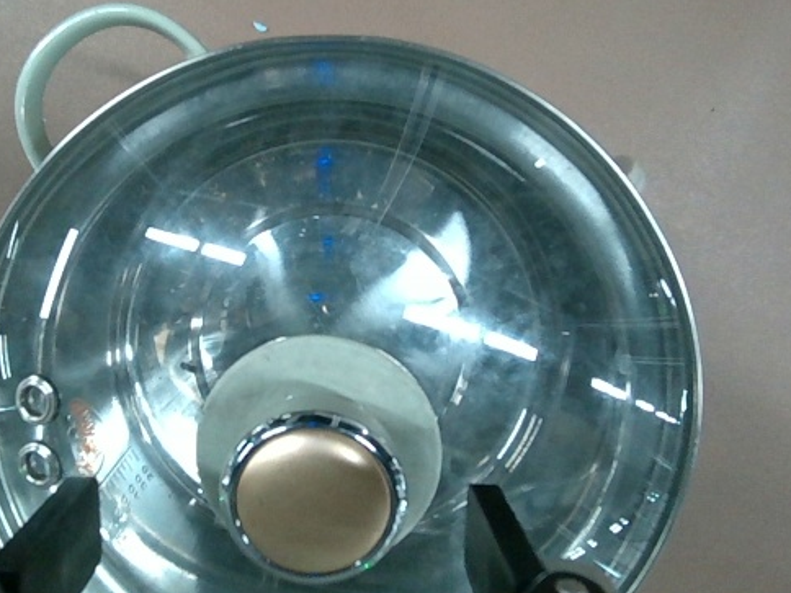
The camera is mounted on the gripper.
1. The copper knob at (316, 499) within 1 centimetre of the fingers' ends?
No.
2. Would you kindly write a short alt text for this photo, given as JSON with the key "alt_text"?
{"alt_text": "A pot with a clear lid and a gold-topped knob, seen from above between two dark gripper fingers"}
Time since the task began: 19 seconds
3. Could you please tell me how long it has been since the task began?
It has been 19 seconds since the task began.
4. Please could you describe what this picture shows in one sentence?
The picture shows a shiny metal pot with a transparent lid on a brownish surface, with two black gripper fingers reaching in from the bottom of the view.
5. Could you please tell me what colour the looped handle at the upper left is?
The looped handle is pale green.
